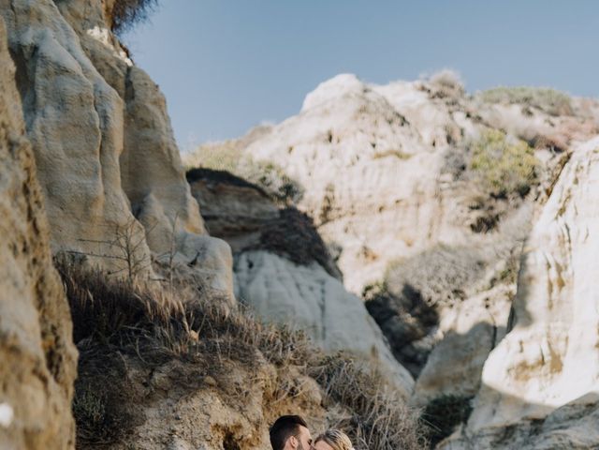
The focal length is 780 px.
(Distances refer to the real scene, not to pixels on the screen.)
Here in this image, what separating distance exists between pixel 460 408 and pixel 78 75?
800 centimetres

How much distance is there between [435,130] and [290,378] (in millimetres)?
20810

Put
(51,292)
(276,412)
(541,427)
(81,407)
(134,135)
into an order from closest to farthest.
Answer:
(51,292), (81,407), (276,412), (541,427), (134,135)

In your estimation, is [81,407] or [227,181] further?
[227,181]

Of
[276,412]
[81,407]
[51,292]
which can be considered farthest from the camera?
[276,412]

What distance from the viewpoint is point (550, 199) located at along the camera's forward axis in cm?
1149

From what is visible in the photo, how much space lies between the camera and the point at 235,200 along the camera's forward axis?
18.3m

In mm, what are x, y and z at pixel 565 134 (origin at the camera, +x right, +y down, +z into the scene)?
(10052, -3410, 29453)

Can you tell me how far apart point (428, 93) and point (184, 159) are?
10660 millimetres

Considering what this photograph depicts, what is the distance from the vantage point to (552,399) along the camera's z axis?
32.2 feet

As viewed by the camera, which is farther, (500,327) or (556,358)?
(500,327)

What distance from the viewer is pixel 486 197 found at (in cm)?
2388

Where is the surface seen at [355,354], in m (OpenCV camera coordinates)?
(1.00, 2.33, 14.01)

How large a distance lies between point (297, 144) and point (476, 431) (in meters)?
18.0

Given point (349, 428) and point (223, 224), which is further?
point (223, 224)

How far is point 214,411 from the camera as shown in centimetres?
626

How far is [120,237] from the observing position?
27.8 feet

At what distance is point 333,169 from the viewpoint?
84.5ft

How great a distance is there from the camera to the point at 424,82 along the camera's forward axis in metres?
32.3

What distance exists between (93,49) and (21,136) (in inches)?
335

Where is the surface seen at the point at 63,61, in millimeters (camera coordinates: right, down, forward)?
(-2773, -1917, 9156)

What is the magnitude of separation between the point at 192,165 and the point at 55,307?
851 inches

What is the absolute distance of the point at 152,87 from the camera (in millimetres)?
12094
